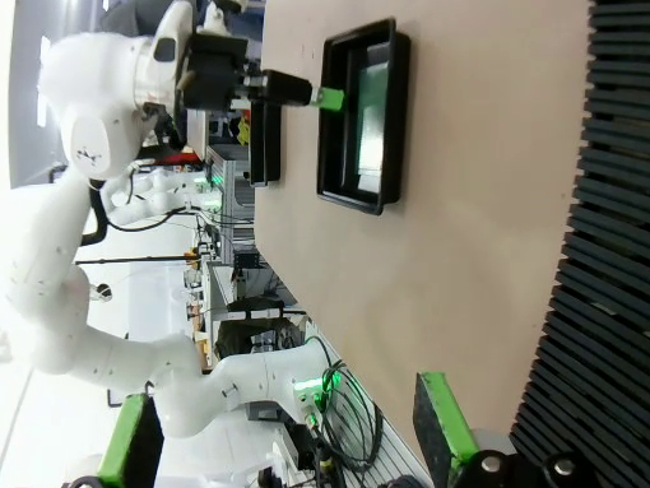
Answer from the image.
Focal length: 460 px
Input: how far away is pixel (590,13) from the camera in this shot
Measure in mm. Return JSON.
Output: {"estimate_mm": 200}
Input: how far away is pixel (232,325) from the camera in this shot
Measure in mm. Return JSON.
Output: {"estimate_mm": 2751}
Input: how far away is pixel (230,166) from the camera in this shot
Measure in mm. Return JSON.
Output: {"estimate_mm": 2510}
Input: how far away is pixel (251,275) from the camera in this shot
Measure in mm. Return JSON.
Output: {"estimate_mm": 3222}
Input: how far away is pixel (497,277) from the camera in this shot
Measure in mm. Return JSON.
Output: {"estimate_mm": 320}
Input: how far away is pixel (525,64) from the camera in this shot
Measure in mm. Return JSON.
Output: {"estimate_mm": 278}
